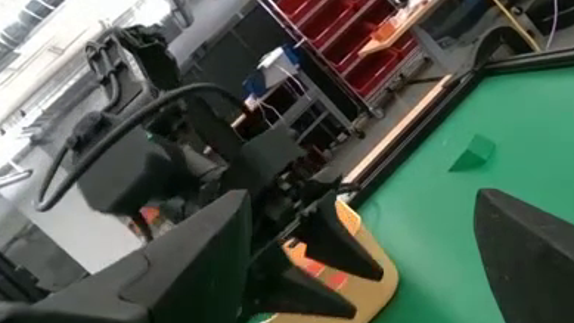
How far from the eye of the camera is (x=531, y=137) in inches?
19.38

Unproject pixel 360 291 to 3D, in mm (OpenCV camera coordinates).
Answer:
(72, 124, 468)

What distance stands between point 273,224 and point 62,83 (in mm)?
4165

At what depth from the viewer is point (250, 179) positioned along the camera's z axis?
0.363 metres

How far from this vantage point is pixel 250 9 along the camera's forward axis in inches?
152.19

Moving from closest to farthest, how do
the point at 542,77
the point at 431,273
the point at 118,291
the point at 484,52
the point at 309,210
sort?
the point at 118,291 → the point at 309,210 → the point at 431,273 → the point at 542,77 → the point at 484,52

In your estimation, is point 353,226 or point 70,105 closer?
point 353,226

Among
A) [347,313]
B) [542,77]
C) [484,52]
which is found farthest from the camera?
[484,52]

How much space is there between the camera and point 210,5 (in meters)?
4.081

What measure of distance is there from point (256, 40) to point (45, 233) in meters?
2.412

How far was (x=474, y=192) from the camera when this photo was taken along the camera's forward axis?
502mm

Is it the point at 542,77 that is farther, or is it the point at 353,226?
the point at 542,77

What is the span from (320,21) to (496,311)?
3.454 m

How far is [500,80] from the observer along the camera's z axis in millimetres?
665

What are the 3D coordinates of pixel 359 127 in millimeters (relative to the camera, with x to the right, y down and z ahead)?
(585, -276, 3829)

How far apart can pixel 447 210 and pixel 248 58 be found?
11.553ft

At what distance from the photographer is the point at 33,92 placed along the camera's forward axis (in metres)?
3.864

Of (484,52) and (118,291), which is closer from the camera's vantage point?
(118,291)

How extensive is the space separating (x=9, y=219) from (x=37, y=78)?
4.065 feet

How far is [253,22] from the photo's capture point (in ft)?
12.592

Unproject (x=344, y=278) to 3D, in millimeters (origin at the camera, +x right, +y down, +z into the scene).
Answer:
(56, 111, 466)

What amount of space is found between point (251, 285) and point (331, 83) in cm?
351.3

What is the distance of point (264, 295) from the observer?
349 millimetres
